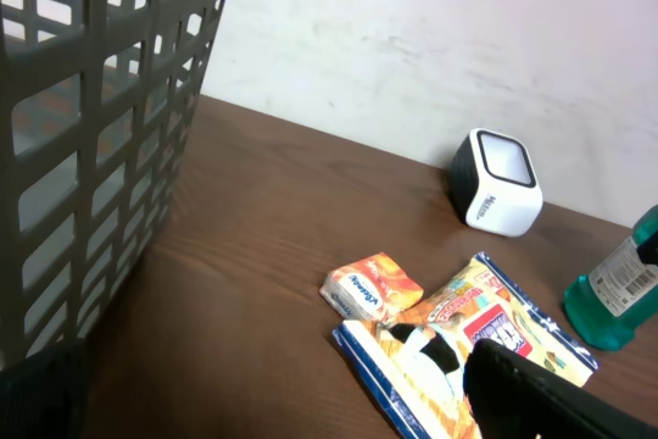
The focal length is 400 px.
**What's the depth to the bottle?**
~35.6 cm

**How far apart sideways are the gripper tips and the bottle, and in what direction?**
Right by 30.9 cm

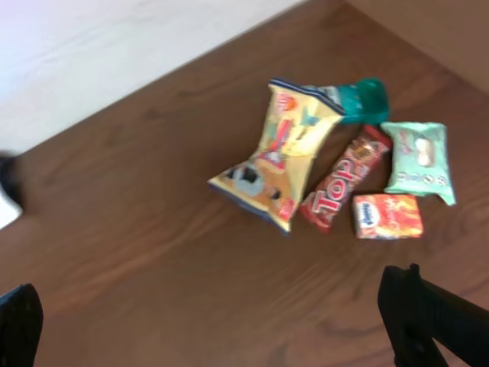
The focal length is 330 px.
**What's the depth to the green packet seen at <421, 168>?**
~43.1 cm

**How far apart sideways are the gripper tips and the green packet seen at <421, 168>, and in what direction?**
Right by 28.9 cm

